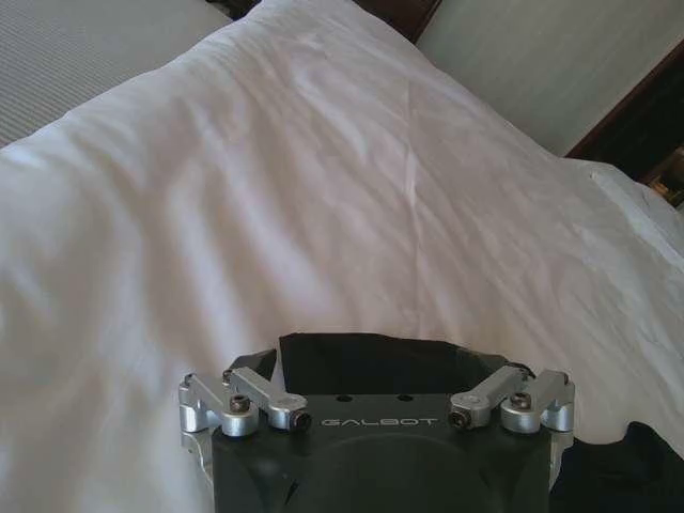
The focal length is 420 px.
Q: which is nearer, the spot at (88, 146) or the spot at (649, 441)
(A) the spot at (649, 441) (B) the spot at (88, 146)
A: (B)
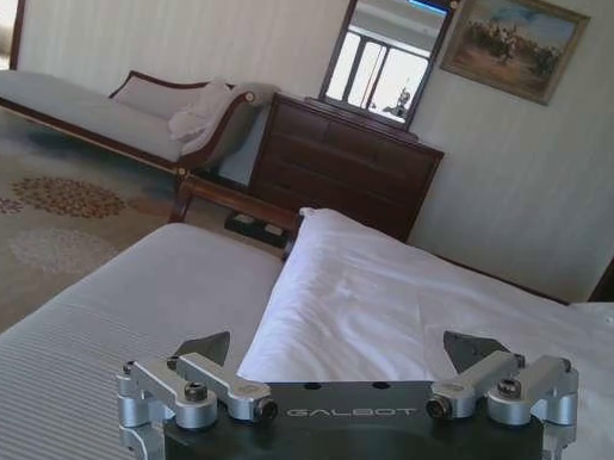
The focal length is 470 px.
Q: which is nearer, the spot at (134, 260) or the spot at (309, 95)
(A) the spot at (309, 95) (B) the spot at (134, 260)
A: (B)
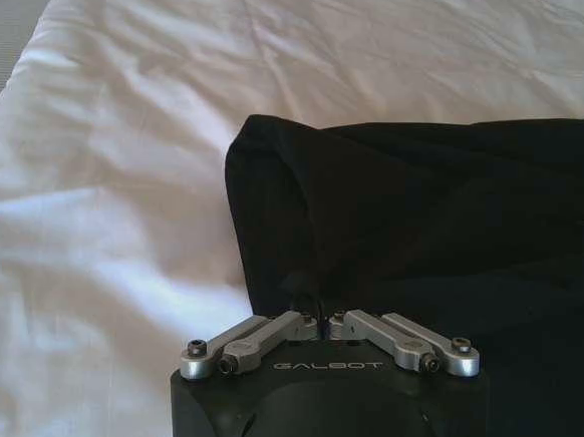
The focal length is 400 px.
Q: which is nearer, the spot at (7, 307) or the spot at (198, 24)
(A) the spot at (7, 307) (B) the spot at (198, 24)
A: (A)
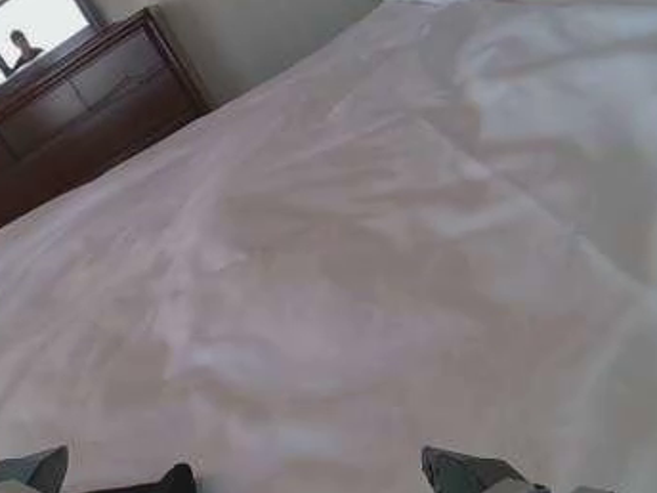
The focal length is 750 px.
Q: which is nearer, the spot at (96, 27) or the spot at (568, 6)
(A) the spot at (568, 6) (B) the spot at (96, 27)
A: (A)
